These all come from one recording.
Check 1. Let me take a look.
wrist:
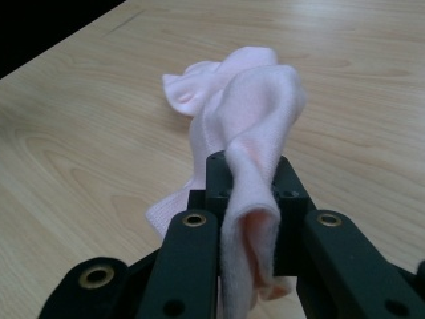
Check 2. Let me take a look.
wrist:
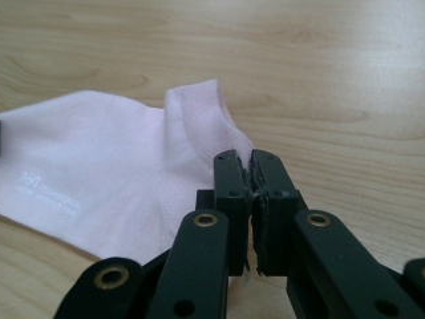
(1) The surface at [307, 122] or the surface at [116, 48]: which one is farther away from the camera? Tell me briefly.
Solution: The surface at [116, 48], by depth.
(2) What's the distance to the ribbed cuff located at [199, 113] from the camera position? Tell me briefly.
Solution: It's 12.6cm away.
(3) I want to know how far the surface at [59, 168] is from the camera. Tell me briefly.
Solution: About 14.8cm.
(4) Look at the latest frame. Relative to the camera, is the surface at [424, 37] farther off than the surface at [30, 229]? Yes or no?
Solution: Yes
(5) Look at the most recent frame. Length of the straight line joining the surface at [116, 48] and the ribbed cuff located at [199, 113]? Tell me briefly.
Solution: 13.1cm
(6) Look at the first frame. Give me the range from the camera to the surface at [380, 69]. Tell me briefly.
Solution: Looks like 25.3cm.
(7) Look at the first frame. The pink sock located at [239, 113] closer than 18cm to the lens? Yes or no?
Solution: Yes
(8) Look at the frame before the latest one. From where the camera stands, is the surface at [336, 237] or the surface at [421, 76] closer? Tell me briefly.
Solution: The surface at [336, 237], by the look of it.
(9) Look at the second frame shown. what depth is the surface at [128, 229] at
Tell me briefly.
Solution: About 11.6cm.
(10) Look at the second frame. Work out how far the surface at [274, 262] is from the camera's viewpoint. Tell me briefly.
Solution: The surface at [274, 262] sits about 7.7cm away.
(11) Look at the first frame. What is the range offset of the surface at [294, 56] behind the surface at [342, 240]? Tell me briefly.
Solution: It's 23.3cm deeper.
